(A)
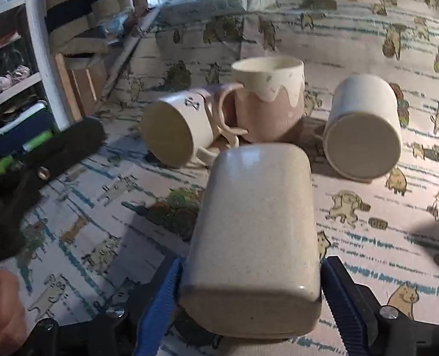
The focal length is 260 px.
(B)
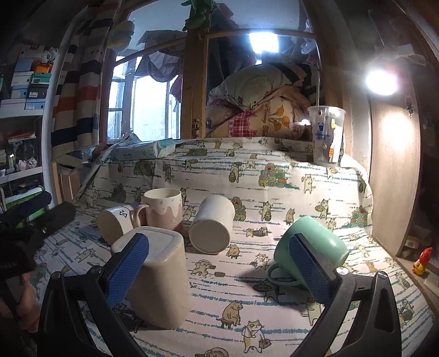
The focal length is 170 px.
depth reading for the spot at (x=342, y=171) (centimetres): 37
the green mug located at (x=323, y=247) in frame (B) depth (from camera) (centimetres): 18
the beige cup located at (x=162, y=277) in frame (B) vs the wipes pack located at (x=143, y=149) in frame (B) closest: beige cup
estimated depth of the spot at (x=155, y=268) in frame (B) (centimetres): 11
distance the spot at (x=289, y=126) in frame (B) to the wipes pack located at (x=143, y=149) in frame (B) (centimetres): 51
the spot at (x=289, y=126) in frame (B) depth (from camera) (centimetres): 56
